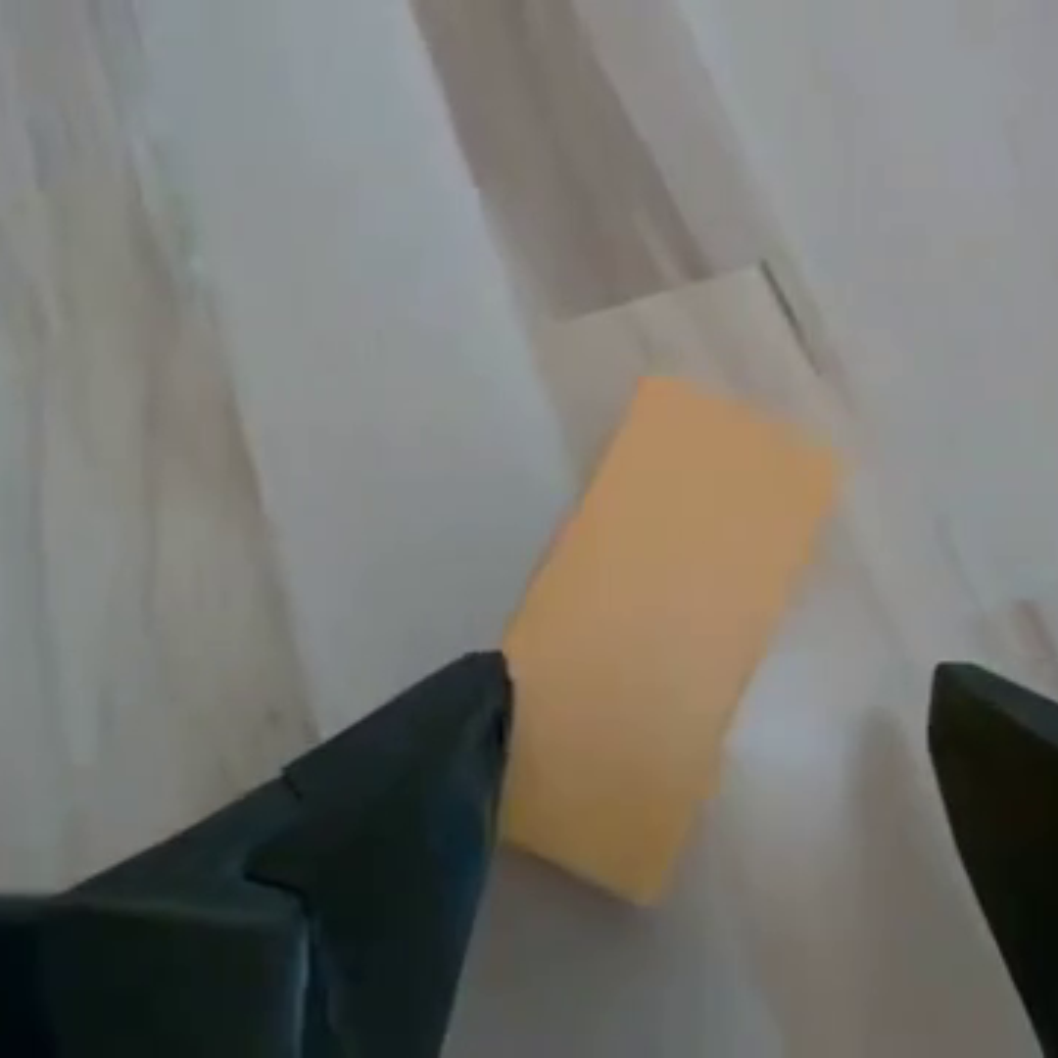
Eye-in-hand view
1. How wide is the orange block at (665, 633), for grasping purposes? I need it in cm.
Approx. 3.1 cm
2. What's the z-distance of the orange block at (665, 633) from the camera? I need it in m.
Approx. 0.123 m
